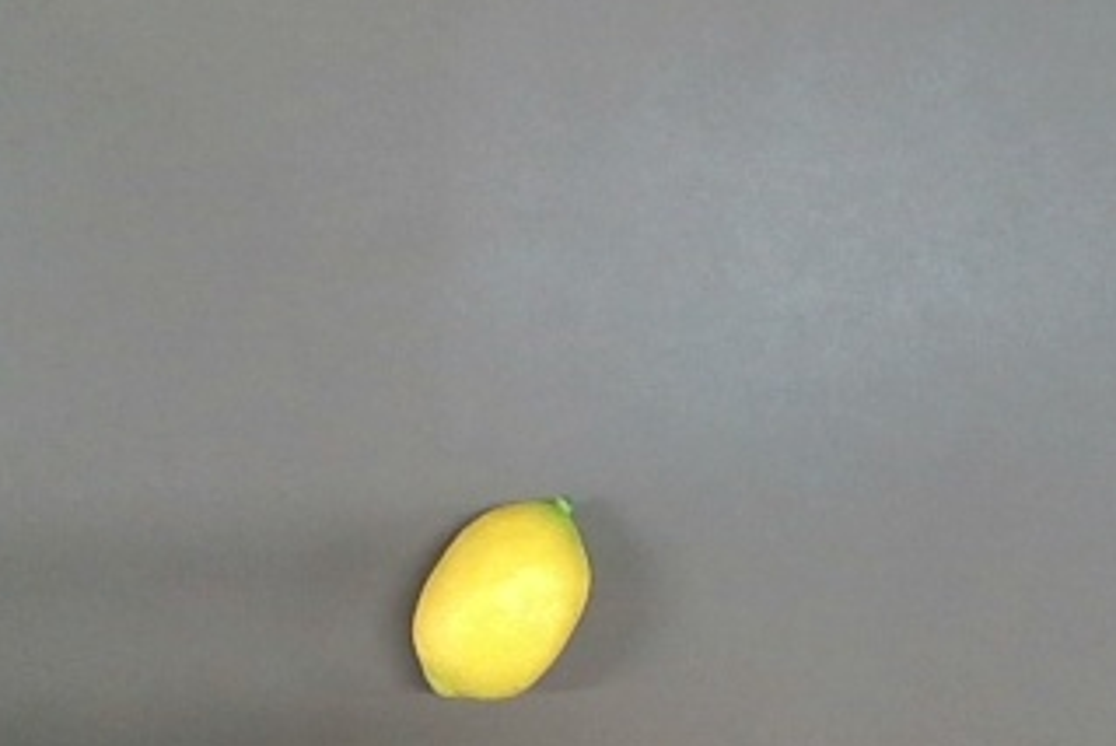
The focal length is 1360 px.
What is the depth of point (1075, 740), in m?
0.613
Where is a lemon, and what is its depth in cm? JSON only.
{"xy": [505, 590], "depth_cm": 53.2}
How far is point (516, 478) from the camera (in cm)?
58.7
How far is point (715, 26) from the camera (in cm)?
57.3
